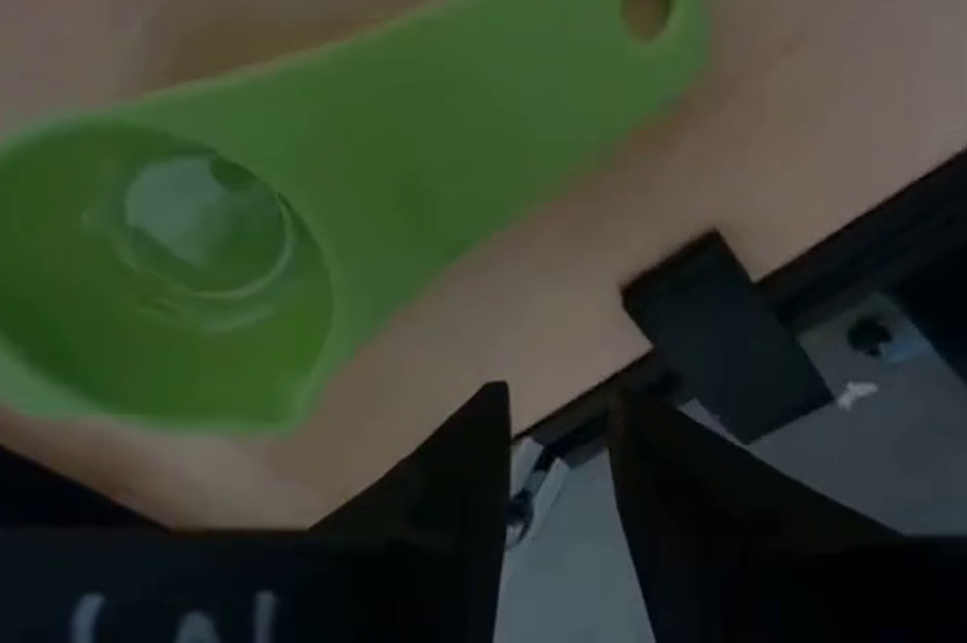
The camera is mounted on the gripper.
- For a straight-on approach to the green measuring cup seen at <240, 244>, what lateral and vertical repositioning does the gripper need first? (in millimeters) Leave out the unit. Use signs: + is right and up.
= -67, +23
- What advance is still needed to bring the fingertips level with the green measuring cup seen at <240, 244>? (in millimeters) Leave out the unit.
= 29
